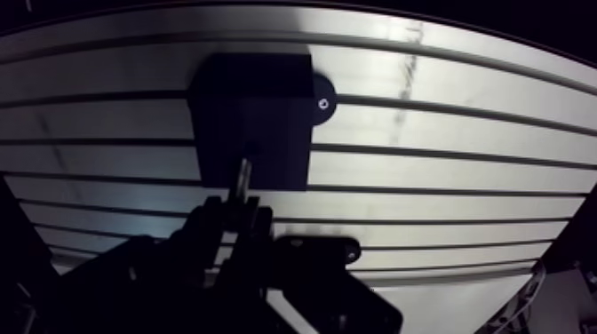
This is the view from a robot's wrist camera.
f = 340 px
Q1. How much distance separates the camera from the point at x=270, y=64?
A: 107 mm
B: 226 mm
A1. B

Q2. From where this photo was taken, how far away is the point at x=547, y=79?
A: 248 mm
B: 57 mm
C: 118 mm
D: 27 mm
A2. A

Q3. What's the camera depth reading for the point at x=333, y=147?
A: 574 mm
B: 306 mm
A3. B

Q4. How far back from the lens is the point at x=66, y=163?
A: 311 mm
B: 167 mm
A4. A

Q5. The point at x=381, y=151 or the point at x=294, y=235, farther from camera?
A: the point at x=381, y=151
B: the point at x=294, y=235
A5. B

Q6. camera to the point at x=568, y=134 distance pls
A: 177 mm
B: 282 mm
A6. B

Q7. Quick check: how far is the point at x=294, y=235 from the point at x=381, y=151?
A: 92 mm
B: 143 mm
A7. B

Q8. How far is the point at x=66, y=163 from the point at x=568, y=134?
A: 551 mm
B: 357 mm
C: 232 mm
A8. A

